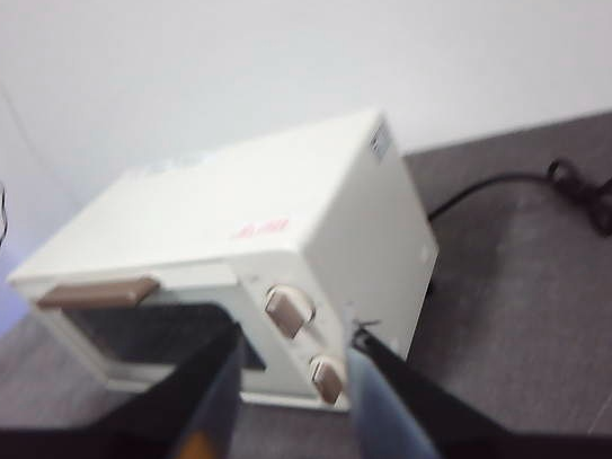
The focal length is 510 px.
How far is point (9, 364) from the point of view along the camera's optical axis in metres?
0.781

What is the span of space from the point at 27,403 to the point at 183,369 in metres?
0.705

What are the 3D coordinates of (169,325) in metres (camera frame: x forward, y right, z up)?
(0.451, -0.122, -0.086)

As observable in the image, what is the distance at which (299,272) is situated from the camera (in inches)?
12.96

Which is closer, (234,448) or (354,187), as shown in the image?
(354,187)

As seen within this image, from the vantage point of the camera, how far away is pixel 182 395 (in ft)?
0.292

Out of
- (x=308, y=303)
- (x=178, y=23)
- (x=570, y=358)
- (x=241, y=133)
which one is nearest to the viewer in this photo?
(x=308, y=303)

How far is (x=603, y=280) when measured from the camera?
45.7cm

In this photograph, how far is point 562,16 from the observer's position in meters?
0.632

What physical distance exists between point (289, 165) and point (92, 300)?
7.67 inches

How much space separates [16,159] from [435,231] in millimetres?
1010

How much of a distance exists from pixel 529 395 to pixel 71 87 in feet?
3.065

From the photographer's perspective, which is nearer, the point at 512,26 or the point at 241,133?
the point at 512,26

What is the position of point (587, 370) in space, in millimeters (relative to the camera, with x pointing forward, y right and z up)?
(395, 216, -108)

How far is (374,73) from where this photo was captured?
760 mm

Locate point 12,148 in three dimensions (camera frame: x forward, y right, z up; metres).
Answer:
(1.155, -0.667, 0.185)

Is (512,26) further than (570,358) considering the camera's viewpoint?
Yes

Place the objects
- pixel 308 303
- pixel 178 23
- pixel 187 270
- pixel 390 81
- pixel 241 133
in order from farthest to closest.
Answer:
pixel 241 133 > pixel 178 23 > pixel 390 81 > pixel 187 270 > pixel 308 303

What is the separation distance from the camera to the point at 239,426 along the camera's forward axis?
493mm

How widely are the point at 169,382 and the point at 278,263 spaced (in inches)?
9.39

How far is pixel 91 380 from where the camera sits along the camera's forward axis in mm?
657

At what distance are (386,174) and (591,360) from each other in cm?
21.8

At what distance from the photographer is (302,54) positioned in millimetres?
778
